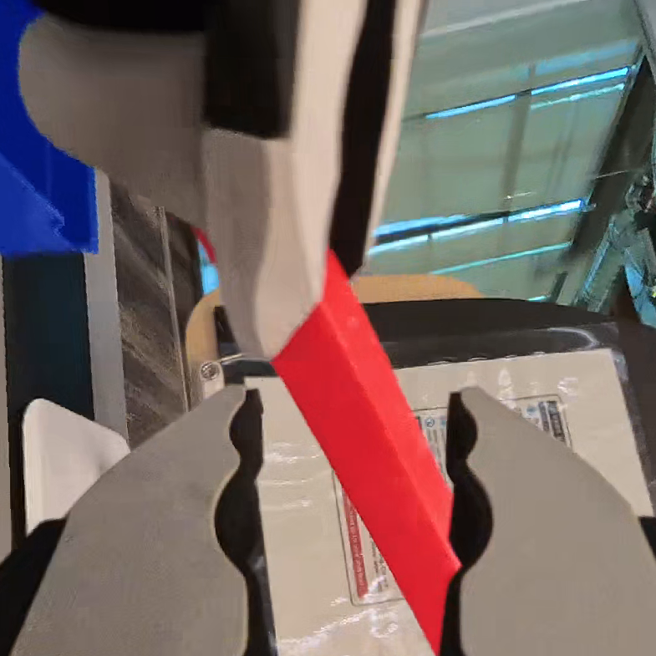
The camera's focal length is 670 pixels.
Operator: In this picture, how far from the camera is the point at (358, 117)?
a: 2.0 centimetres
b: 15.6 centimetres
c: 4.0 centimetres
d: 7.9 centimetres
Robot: b
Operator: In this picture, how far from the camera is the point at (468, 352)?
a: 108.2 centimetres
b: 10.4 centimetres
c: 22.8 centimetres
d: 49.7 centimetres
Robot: d
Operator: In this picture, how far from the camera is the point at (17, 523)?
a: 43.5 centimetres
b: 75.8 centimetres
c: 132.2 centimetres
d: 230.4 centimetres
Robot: a
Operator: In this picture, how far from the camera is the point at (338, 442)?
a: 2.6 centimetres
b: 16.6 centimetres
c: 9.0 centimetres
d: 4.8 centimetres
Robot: b
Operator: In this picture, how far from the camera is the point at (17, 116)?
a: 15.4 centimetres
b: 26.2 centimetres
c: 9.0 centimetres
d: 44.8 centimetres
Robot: d
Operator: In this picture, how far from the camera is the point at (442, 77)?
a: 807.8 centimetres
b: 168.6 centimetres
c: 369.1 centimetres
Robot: c
